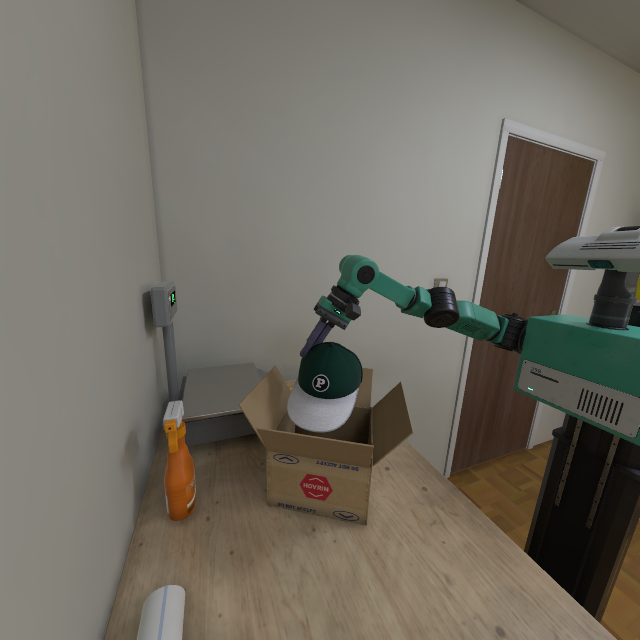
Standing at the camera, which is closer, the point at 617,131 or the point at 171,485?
the point at 171,485

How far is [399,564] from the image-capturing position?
1.504 feet

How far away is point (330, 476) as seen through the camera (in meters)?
0.513

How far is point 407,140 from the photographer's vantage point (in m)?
1.142

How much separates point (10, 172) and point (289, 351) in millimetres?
968

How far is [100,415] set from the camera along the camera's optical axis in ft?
1.281

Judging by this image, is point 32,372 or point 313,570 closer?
point 32,372

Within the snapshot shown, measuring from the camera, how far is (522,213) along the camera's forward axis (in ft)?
4.902

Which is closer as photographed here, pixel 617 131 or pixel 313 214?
pixel 313 214

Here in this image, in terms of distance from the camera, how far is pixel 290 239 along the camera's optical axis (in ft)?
3.452

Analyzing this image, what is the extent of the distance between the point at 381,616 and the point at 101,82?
96.2 cm

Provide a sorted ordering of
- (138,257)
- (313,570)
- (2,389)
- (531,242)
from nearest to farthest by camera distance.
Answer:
(2,389)
(313,570)
(138,257)
(531,242)

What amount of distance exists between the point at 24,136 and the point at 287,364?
99.1 cm

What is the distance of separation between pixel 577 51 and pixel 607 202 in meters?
0.908

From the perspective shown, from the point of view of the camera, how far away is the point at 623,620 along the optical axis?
42.29 inches

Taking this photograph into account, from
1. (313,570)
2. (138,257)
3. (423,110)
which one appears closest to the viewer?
(313,570)

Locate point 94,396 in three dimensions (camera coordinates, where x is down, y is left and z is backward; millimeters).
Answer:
(106, 314, -375)

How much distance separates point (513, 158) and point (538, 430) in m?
1.946

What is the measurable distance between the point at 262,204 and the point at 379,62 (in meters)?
0.713

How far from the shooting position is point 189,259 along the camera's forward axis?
3.079 ft

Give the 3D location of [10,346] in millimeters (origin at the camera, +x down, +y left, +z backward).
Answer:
(22, 259, -225)

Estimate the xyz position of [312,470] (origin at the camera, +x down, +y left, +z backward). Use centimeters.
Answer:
(29.0, 1.4, -51.8)

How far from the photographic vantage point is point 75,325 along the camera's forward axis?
1.093 feet
